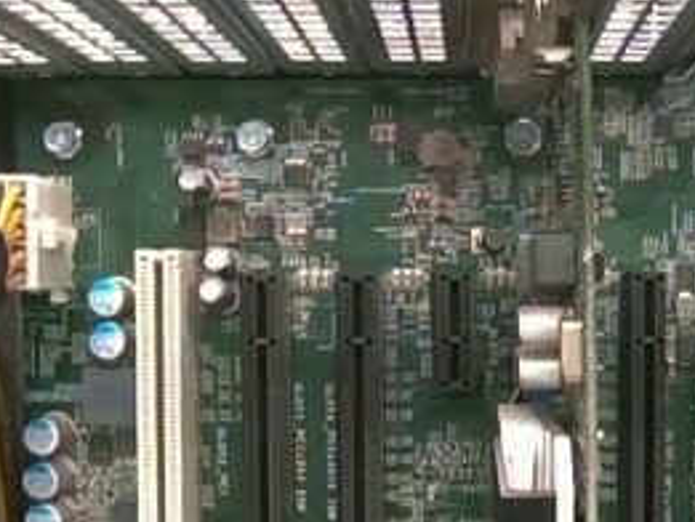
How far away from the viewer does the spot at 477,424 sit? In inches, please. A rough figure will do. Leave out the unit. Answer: 9
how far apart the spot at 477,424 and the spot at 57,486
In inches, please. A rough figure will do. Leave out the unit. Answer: 4
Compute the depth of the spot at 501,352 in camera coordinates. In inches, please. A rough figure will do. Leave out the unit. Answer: 9
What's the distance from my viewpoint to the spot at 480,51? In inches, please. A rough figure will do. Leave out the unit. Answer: 8
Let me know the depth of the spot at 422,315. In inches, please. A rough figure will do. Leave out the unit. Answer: 9
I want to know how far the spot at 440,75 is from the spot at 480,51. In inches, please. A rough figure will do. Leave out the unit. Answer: 1
